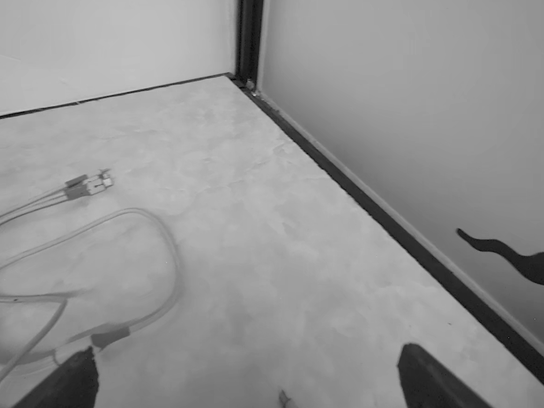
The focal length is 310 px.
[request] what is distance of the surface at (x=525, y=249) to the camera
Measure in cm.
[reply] ~26.9 centimeters
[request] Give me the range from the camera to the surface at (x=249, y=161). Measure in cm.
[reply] ~32.9 centimeters
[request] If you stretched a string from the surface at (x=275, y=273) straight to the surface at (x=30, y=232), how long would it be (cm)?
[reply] ~19.9 centimeters
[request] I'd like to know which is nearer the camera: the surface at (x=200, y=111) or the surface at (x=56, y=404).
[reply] the surface at (x=56, y=404)
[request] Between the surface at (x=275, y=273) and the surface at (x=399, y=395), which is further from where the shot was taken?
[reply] the surface at (x=275, y=273)
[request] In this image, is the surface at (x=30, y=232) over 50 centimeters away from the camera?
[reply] no
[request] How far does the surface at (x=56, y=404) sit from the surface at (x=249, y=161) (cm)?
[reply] ~27.1 centimeters
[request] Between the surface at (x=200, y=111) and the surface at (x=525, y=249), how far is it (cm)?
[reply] ~34.5 centimeters
